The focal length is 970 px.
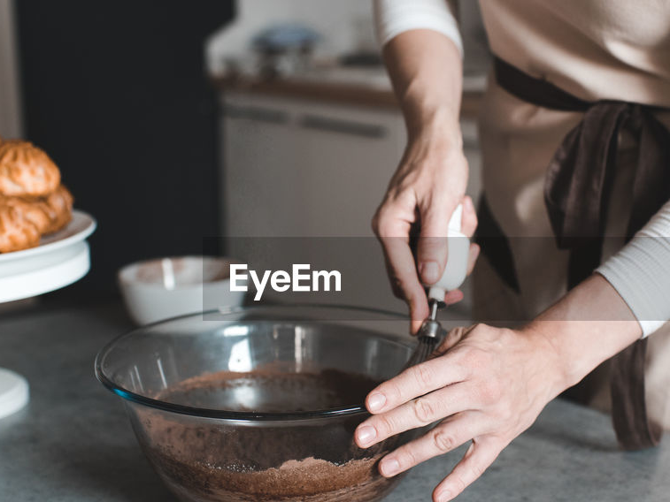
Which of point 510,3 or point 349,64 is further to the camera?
point 349,64

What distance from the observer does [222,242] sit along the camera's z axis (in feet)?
10.2

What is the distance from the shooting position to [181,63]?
2.83 metres

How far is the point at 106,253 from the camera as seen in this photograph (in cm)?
279

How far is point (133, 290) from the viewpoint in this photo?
1.05 m

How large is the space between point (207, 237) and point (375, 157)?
28.9 inches

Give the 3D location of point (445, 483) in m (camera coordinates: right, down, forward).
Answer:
(0.07, 0.15, 0.63)

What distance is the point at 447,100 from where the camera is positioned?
0.98 m

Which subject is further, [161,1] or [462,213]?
[161,1]

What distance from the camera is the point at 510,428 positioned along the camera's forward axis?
2.17 feet

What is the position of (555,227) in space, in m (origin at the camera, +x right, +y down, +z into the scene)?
(0.23, -0.02, 1.00)

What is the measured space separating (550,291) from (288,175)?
1795 mm

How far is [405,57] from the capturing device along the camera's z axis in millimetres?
1051

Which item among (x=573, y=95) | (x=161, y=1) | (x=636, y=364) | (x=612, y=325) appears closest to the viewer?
(x=612, y=325)

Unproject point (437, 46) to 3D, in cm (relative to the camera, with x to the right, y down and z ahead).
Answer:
(11, -22, 106)

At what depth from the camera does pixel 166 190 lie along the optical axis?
2873 millimetres

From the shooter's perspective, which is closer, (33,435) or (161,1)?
(33,435)

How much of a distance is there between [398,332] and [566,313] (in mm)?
165

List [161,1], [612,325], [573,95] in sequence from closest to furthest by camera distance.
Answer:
[612,325], [573,95], [161,1]

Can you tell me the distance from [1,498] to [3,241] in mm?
238

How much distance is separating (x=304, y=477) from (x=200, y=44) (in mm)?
2382

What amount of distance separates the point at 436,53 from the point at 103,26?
1816mm

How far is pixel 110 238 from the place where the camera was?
2783 millimetres
